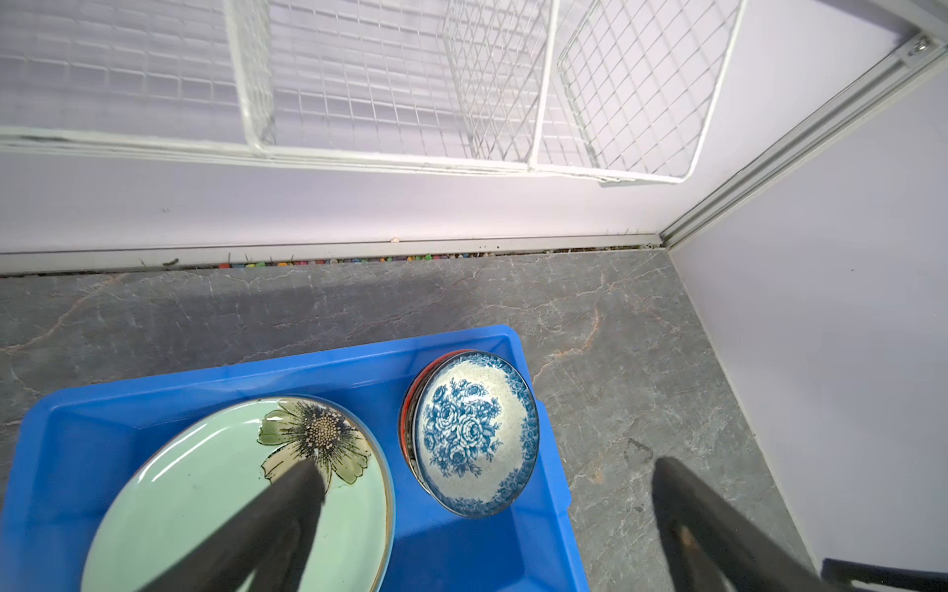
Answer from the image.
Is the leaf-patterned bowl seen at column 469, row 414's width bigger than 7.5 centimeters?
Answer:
Yep.
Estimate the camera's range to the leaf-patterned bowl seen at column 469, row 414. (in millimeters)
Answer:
Somewhere near 321 millimeters.
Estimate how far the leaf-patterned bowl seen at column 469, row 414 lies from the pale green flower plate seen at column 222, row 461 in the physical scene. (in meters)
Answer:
Straight line: 0.213 meters.
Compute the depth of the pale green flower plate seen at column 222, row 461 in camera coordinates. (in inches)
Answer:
The pale green flower plate seen at column 222, row 461 sits about 11.1 inches away.
